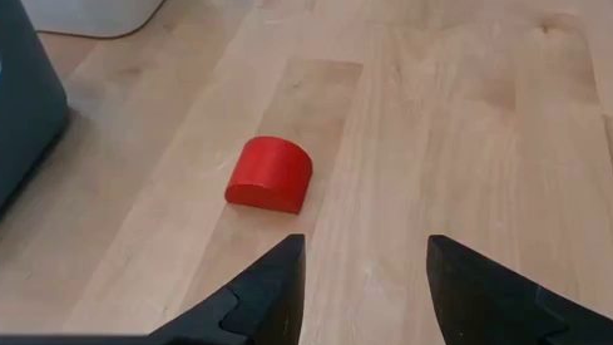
### How far does the camera sit from pixel (84, 191) (mm)? No need to be exact.
Roughly 218 mm

### I need to know which is nearer the camera, pixel (95, 92) or pixel (549, 163).
Pixel (549, 163)

### How far are pixel (151, 142) and pixel (540, 323) from each other (mm)? No need to be exact.
Roughly 220 mm

